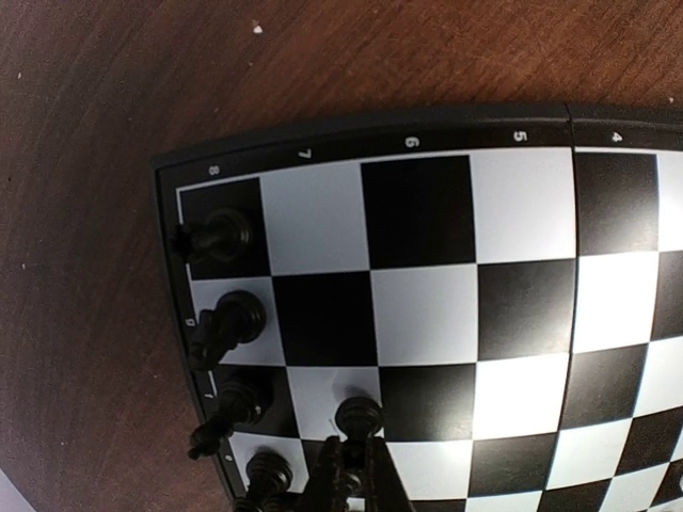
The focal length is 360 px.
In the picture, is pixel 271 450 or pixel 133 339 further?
pixel 133 339

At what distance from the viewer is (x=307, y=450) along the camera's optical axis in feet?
0.410

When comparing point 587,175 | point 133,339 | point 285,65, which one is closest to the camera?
point 587,175

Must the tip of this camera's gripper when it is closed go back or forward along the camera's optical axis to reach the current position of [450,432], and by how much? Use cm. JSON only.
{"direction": "forward", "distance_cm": 2.0}

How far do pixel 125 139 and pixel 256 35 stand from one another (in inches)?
2.89

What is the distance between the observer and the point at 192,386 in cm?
12.8

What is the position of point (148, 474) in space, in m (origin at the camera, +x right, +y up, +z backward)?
(-0.127, -0.130, -0.175)

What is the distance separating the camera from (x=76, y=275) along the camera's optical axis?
153 mm

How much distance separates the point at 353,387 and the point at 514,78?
4.63 inches

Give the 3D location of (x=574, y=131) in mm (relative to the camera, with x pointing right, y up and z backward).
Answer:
(66, 40, -87)

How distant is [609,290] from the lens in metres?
0.094

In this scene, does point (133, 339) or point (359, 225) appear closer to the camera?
point (359, 225)

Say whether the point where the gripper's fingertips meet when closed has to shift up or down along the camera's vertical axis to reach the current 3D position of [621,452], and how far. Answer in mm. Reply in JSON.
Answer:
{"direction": "down", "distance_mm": 21}

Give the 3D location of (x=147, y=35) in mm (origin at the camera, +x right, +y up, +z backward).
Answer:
(-90, 102, -120)

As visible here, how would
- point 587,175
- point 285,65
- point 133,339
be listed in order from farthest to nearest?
1. point 133,339
2. point 285,65
3. point 587,175

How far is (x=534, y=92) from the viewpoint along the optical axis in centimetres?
10.1

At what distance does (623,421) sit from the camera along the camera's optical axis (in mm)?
100

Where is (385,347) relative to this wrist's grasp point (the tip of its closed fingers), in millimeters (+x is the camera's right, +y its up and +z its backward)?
(10, 28, -17)

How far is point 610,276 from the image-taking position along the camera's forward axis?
0.304 feet

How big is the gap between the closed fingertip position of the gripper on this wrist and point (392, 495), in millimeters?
30

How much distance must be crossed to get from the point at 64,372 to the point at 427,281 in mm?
226

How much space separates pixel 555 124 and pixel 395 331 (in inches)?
3.13

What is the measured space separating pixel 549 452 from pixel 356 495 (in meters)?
0.077

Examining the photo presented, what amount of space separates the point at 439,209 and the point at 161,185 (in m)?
0.095

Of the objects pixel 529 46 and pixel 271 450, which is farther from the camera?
pixel 271 450

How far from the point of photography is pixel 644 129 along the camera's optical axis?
0.081 m

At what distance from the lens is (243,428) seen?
12.8 cm
